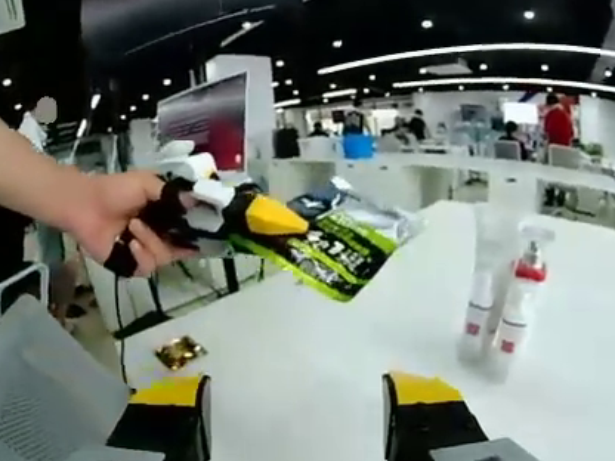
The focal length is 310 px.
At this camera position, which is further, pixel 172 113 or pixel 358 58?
pixel 358 58

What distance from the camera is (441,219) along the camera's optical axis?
37.17 inches

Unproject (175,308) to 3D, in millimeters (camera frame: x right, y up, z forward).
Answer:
(-861, -503, 1867)

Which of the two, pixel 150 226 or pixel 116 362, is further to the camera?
pixel 116 362

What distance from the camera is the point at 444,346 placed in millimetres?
372

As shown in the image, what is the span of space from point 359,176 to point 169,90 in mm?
3924

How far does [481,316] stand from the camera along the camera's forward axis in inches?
11.71

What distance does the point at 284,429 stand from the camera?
26.6 centimetres

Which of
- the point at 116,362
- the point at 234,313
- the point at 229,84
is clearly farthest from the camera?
the point at 116,362

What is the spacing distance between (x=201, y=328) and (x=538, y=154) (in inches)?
177.10

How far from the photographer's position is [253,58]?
4347mm

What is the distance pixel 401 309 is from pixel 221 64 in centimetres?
471.2

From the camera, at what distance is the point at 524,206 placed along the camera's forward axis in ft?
6.306

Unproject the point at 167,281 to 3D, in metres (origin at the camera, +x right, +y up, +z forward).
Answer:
(-1.057, -0.383, 2.185)

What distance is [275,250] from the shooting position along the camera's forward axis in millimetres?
249

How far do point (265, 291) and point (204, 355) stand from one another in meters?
0.190

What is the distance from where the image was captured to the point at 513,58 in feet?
13.209

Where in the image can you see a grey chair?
[12, 424]
